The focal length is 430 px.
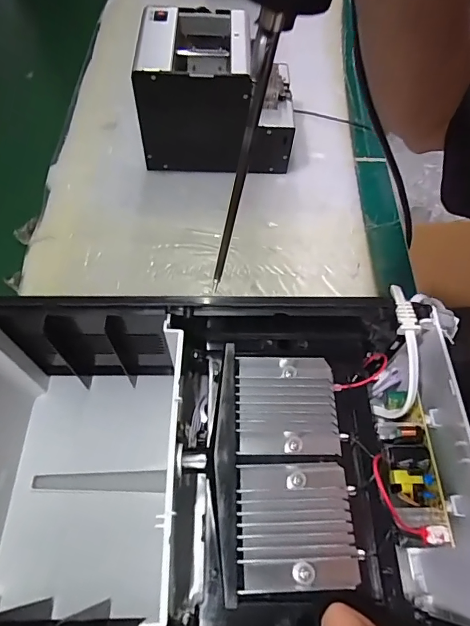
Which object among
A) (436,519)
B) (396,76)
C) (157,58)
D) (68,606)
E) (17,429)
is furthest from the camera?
(157,58)

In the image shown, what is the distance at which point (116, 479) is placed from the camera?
0.38m

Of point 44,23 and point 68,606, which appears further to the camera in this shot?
point 44,23

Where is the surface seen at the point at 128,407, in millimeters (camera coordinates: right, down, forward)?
(-98, 83, 409)

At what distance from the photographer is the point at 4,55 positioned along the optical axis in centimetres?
102.9

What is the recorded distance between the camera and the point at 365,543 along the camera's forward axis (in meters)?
0.29

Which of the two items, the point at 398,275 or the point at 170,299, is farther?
the point at 398,275

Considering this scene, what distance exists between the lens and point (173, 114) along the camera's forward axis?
468 millimetres

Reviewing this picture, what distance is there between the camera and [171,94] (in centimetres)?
44.4

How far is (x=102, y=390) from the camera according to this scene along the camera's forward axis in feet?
1.36

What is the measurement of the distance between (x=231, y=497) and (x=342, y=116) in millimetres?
524

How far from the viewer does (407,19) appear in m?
0.22

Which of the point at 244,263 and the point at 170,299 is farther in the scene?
the point at 244,263

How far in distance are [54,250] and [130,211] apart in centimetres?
10.2

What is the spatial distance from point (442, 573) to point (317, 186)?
413 mm

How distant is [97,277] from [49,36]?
0.85m

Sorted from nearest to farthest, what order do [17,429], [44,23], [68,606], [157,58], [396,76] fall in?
1. [396,76]
2. [68,606]
3. [17,429]
4. [157,58]
5. [44,23]

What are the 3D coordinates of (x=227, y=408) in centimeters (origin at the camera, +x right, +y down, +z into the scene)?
(-0.6, 6.0, 29.5)

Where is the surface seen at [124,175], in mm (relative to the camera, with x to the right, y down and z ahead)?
(-145, -183, 550)

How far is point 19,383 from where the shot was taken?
0.37 m

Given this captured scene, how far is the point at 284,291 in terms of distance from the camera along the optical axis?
47.3 centimetres

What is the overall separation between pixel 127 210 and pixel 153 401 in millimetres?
249

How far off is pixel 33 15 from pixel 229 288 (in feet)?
3.03
